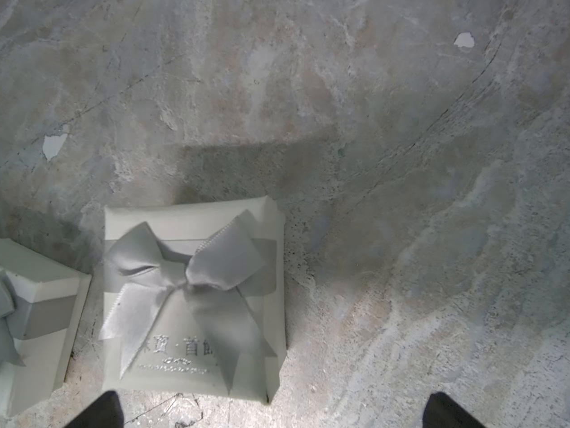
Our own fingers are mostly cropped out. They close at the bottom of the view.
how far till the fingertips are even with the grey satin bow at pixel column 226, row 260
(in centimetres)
about 4.2 cm
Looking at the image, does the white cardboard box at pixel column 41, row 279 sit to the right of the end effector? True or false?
false
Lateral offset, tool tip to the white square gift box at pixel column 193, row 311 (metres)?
left: 0.030 m
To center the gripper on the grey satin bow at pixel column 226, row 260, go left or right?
left
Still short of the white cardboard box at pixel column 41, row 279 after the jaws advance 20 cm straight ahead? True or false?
false
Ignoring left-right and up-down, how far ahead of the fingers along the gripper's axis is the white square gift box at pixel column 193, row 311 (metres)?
about 0.032 m
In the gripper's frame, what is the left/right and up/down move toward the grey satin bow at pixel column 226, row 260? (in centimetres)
left: 1.8 cm and up: 2.6 cm
